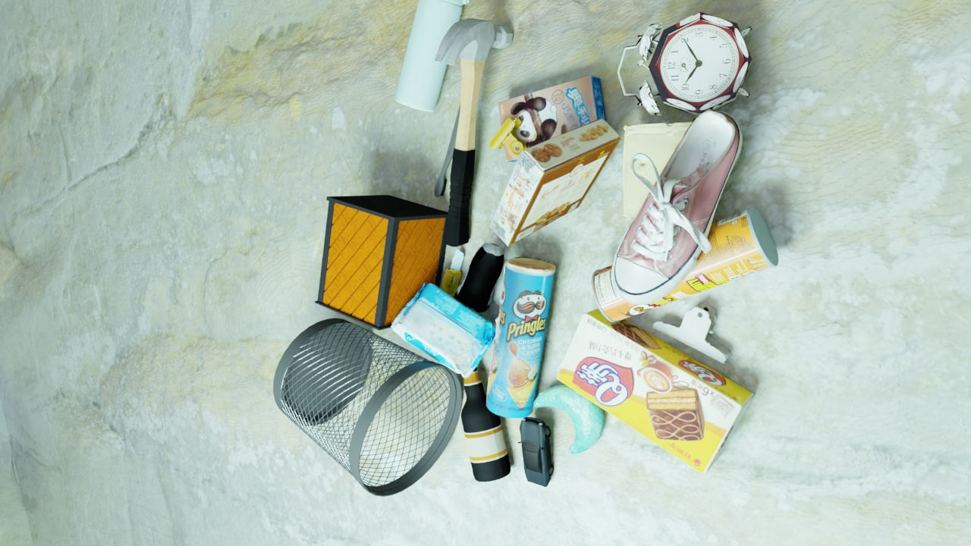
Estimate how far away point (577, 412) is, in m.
0.984
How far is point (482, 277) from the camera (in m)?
0.994
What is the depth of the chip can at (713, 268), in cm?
86.8
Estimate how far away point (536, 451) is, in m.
1.020
